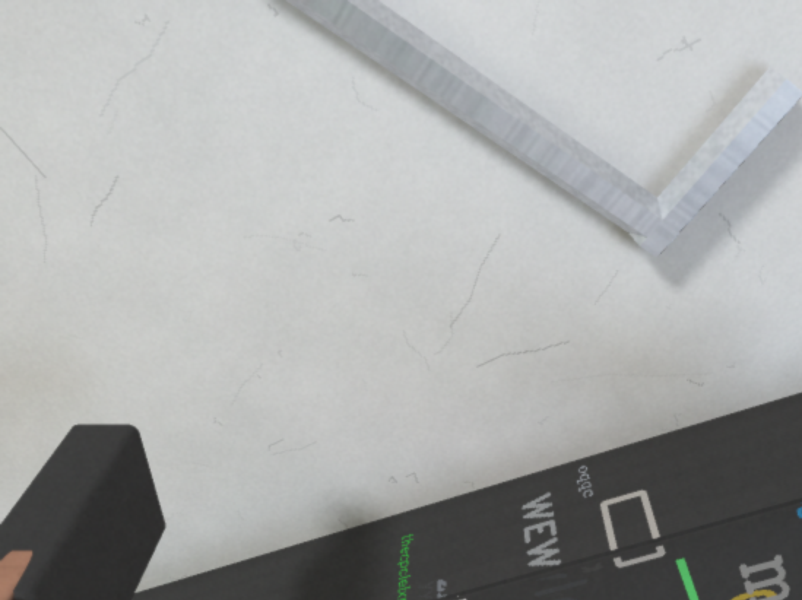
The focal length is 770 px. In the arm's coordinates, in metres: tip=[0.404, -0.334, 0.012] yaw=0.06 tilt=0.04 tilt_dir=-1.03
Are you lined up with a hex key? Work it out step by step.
Hex key: at (550, 140)
Where the gripper would land: (494, 362)
Offset right in the image ≈ 0.007 m
Offset up in the image ≈ 0.043 m
Image right, in the arm's axes = (cos(yaw), sin(yaw)) = (cos(0.06), sin(0.06)) = (0.998, 0.060)
Image up, in the arm's axes = (-sin(yaw), cos(yaw)) = (-0.060, 0.998)
Move = offset right * image right + offset up * image up = 0.007 * (0.998, 0.060) + 0.043 * (-0.060, 0.998) = (0.004, 0.043) m
Target = tip + move = (0.404, -0.334) + (0.004, 0.043) = (0.408, -0.291) m
Distance to move = sqrt(0.004^2 + 0.043^2) = 0.043 m
Lined up (within 0.02 m)? 0.043 >= 0.02, so no
